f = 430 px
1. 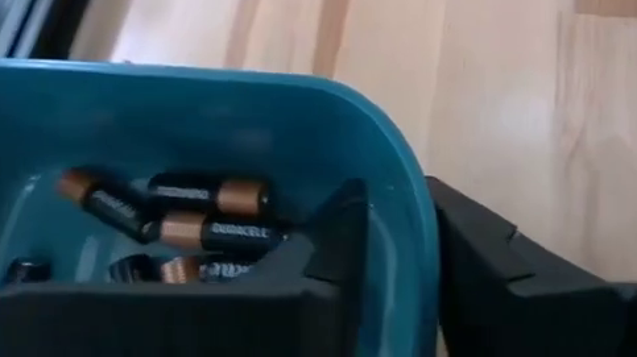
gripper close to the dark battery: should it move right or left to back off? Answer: right
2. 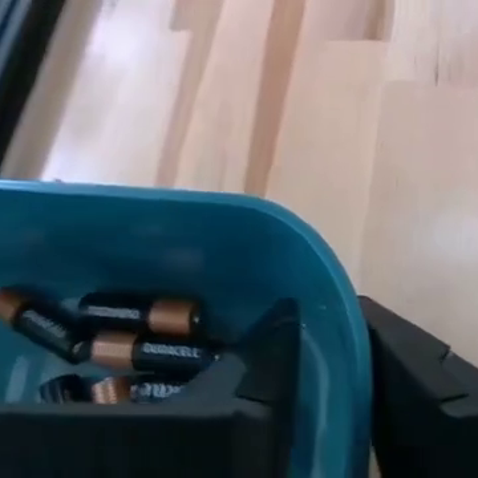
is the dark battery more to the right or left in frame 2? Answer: left
